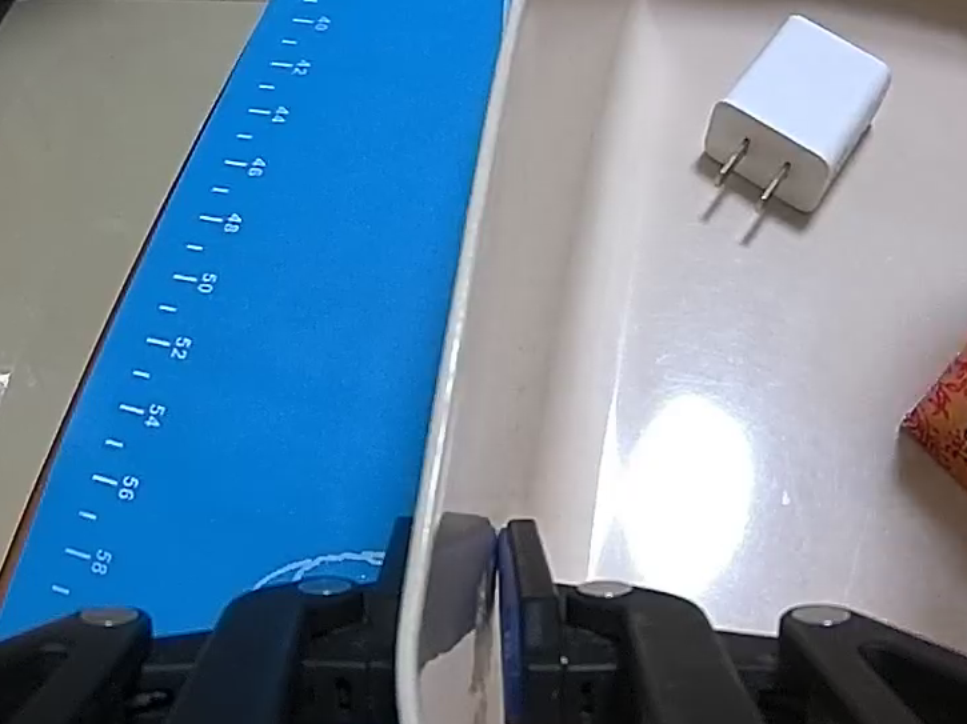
- quick one: x, y, z of the white plug charger from the camera in metres? axes x right, y down, z forward.
= [0.091, -0.056, 0.259]
